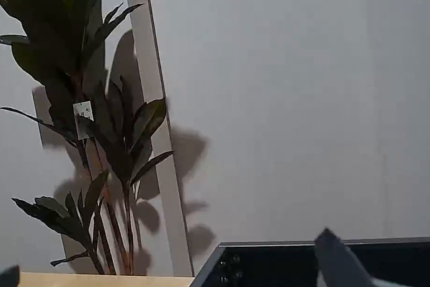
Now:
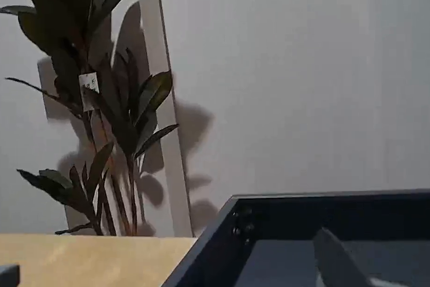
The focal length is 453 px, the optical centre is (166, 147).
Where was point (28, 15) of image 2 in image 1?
[21, 45]
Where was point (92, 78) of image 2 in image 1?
[86, 106]
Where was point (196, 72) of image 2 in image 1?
[190, 99]
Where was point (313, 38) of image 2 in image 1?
[306, 63]
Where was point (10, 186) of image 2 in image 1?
[6, 215]
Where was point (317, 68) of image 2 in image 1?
[310, 92]
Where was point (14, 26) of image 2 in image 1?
[8, 56]
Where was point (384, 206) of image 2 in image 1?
[372, 255]
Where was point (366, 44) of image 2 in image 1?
[359, 68]
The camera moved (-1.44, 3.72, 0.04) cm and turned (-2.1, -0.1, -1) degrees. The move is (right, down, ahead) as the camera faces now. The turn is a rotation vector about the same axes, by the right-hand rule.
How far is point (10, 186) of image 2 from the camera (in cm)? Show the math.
Same point in image 1: (6, 215)
Lens distortion: small
With the camera's turn undone = (6, 215) rotated by (2.1, 0.1, 1) degrees = (7, 195)
Shift in y = 195 - 186 = 9 px, too small to triangulate
Depth ≈ 226.3 cm
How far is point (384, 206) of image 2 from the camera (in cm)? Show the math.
Same point in image 1: (372, 255)
Lens distortion: too large to triangulate
Depth ≈ 46.5 cm
